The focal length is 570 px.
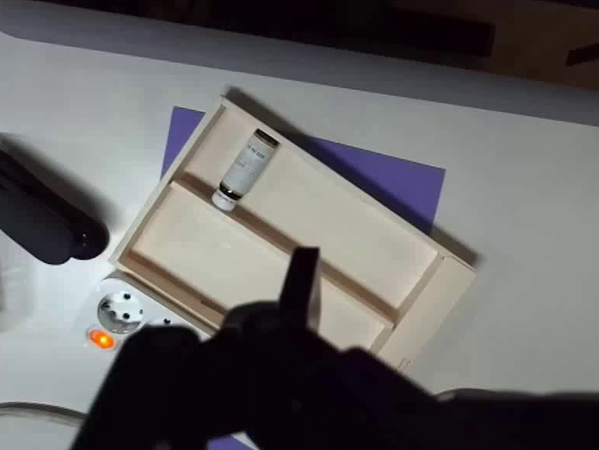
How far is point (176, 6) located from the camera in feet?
3.954

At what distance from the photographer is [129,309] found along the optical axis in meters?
0.536

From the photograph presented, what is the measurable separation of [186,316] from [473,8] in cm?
105.1

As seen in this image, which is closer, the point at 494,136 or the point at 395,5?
the point at 494,136

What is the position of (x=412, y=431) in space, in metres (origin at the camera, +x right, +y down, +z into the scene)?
(0.016, 0.029, 0.079)

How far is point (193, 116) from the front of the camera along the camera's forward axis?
52.2cm

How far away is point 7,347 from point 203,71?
0.320 metres

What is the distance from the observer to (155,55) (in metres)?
0.513

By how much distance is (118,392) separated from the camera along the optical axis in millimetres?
98

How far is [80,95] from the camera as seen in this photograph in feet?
1.714

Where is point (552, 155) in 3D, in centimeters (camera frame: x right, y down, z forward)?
(24.0, -6.6, 51.2)

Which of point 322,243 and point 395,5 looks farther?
point 395,5

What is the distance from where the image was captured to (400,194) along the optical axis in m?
0.526

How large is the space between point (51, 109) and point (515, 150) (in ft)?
1.382

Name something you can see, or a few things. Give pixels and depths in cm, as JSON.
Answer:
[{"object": "black stapler", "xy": [31, 208], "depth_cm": 49.4}, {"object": "end switch", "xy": [102, 339], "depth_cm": 52.8}, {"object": "purple sheet", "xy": [374, 177], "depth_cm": 52.4}, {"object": "single bottle", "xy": [250, 163], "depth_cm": 50.4}]

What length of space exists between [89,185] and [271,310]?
1.500 feet

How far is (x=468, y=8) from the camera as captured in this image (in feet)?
4.094

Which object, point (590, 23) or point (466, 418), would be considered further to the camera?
point (590, 23)
